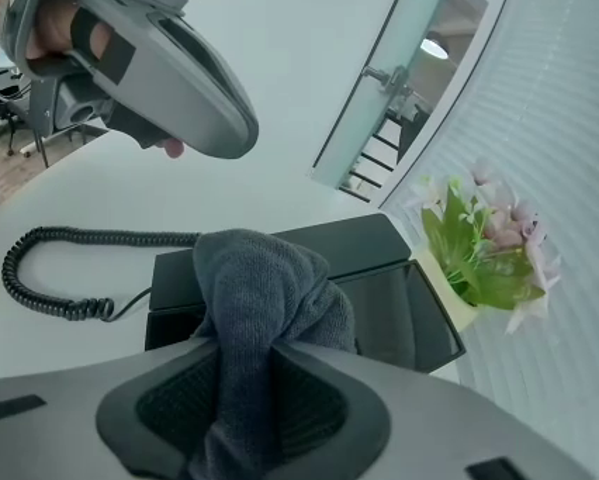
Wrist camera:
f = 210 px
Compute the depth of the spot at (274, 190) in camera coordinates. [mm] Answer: 324 mm.
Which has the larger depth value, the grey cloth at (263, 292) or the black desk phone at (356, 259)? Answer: The black desk phone.
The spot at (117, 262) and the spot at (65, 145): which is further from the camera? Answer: The spot at (65, 145).
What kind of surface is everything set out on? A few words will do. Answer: A white tabletop
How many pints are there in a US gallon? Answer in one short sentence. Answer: There are eight pints in a US gallon.
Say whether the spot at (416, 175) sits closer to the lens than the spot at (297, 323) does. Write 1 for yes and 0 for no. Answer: 0
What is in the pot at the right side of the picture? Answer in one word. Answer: Flowers
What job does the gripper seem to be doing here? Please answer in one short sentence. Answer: It seems to be wiping a desk phone with a cloth.
